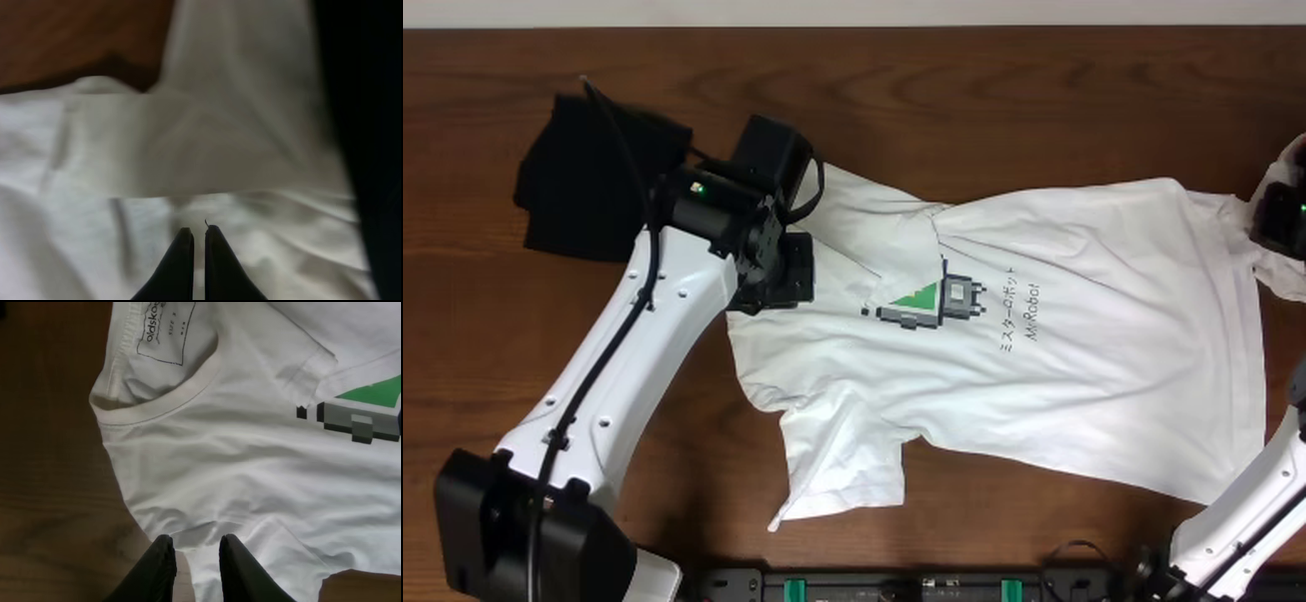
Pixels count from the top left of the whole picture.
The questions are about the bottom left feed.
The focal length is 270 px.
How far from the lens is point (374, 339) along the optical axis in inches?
8.39

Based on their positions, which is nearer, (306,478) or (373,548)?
(306,478)

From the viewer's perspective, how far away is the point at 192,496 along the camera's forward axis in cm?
24.6

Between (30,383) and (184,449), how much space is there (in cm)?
13.7

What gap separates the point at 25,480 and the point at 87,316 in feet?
0.508

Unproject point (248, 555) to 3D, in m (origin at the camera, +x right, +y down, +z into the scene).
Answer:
(0.014, 0.030, 0.079)

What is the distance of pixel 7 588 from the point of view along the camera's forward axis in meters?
0.278

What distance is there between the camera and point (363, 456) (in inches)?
9.50

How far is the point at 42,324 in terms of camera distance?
0.206m

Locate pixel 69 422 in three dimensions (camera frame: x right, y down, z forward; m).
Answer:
(-0.113, -0.025, 0.230)

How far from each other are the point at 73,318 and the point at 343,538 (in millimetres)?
313

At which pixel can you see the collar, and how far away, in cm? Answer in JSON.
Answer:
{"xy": [158, 407], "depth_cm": 21.8}

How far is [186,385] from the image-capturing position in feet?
0.699

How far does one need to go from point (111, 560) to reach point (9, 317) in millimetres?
231

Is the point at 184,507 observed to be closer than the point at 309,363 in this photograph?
No

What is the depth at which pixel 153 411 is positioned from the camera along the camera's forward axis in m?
0.218

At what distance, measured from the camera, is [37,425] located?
9.05 inches

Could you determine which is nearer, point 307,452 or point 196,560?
point 307,452
